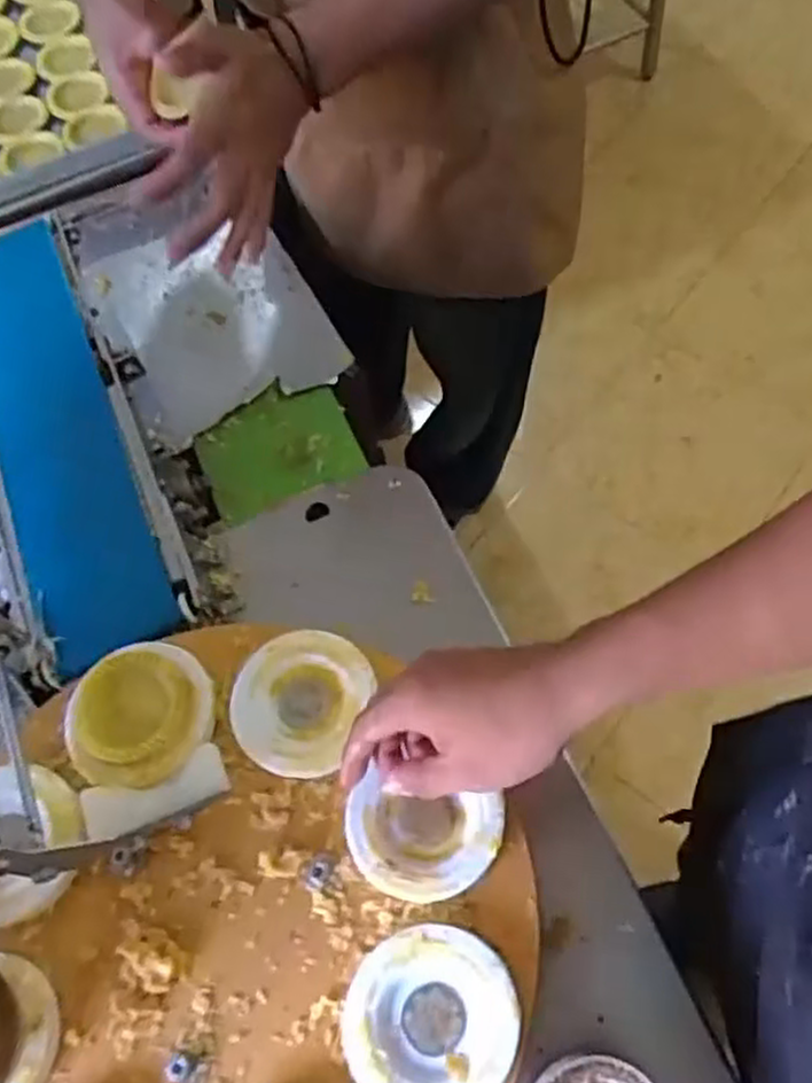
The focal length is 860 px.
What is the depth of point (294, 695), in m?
0.580
